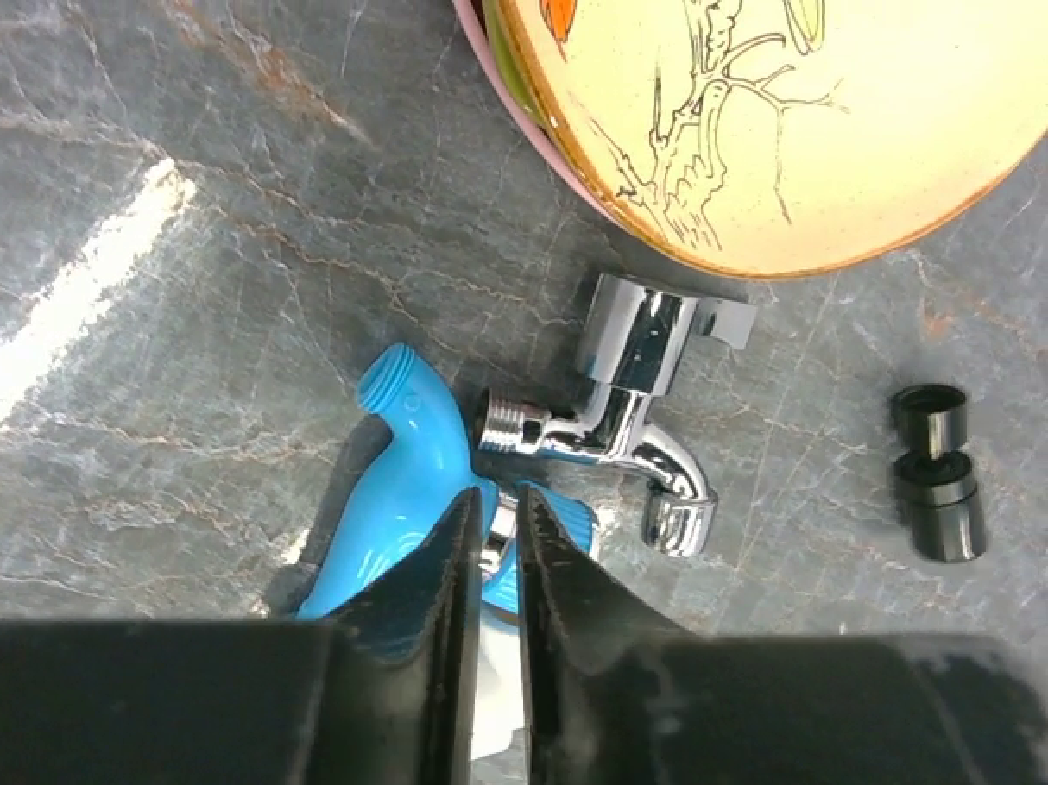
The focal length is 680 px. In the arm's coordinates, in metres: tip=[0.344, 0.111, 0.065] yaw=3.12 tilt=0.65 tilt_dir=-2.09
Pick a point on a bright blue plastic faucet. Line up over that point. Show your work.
Bright blue plastic faucet: at (401, 496)
Going straight down, the gripper lands at: (454, 447)
Error right in the image ≈ -0.015 m
Error up in the image ≈ -0.011 m
Image right, in the arm's axes = (cos(yaw), sin(yaw)) = (cos(3.12), sin(3.12)) = (-1.000, 0.022)
Image up, in the arm's axes = (-sin(yaw), cos(yaw)) = (-0.022, -1.000)
Move = error right × image right + error up × image up = -0.015 × (-1.000, 0.022) + (-0.011) × (-0.022, -1.000) = (0.015, 0.011) m
New position = tip + move = (0.344, 0.111) + (0.015, 0.011) = (0.359, 0.122) m
Length of the move = √(0.015² + 0.011²) = 0.019 m
Lined up before the move (within 0.02 m)? 0.019 < 0.02, so yes
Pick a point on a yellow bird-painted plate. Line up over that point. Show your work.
Yellow bird-painted plate: at (769, 138)
Going straight down, the gripper lands at: (454, 447)
Error right in the image ≈ 0.078 m
Error up in the image ≈ 0.078 m
Image right, in the arm's axes = (cos(yaw), sin(yaw)) = (cos(3.12), sin(3.12)) = (-1.000, 0.022)
Image up, in the arm's axes = (-sin(yaw), cos(yaw)) = (-0.022, -1.000)
Move = error right × image right + error up × image up = 0.078 × (-1.000, 0.022) + 0.078 × (-0.022, -1.000) = (-0.080, -0.076) m
New position = tip + move = (0.344, 0.111) + (-0.080, -0.076) = (0.264, 0.035) m
Length of the move = √((-0.080)² + (-0.076)²) = 0.110 m
Lined up before the move (within 0.02 m)? 0.110 ≥ 0.02, so no
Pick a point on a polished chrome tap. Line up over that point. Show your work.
Polished chrome tap: at (639, 326)
Going straight down, the gripper lands at: (454, 447)
Error right in the image ≈ 0.050 m
Error up in the image ≈ 0.030 m
Image right, in the arm's axes = (cos(yaw), sin(yaw)) = (cos(3.12), sin(3.12)) = (-1.000, 0.022)
Image up, in the arm's axes = (-sin(yaw), cos(yaw)) = (-0.022, -1.000)
Move = error right × image right + error up × image up = 0.050 × (-1.000, 0.022) + 0.030 × (-0.022, -1.000) = (-0.051, -0.029) m
New position = tip + move = (0.344, 0.111) + (-0.051, -0.029) = (0.293, 0.082) m
Length of the move = √((-0.051)² + (-0.029)²) = 0.059 m
Lined up before the move (within 0.02 m)? 0.059 ≥ 0.02, so no
